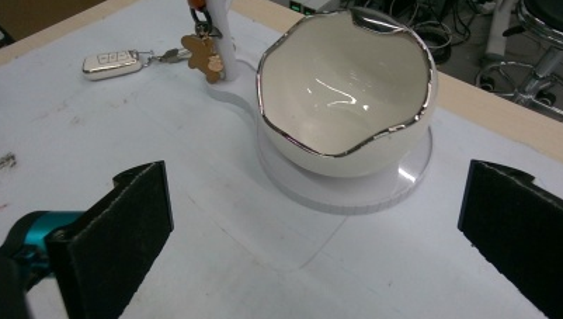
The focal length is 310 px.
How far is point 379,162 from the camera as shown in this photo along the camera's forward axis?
21.2cm

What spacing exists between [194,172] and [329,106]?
143 mm

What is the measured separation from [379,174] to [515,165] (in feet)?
0.431

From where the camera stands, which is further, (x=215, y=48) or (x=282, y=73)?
(x=215, y=48)

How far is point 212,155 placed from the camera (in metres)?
0.299

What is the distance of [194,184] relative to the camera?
0.280 meters

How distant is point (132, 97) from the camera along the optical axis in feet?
1.161

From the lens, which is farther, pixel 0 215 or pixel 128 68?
pixel 128 68

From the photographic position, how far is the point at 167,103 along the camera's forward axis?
0.345m

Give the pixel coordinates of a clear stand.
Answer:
(348, 184)

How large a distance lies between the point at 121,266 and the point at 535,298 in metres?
0.095

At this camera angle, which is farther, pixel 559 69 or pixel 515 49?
pixel 515 49

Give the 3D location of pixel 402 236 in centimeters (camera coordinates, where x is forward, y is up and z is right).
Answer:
(24.3, -6.2, 9.6)

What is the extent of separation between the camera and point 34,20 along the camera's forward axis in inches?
59.18

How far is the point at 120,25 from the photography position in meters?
0.445

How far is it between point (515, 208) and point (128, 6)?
1.851ft

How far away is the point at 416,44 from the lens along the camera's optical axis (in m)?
0.207

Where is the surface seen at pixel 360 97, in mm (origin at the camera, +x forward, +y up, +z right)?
(286, 58, 74)
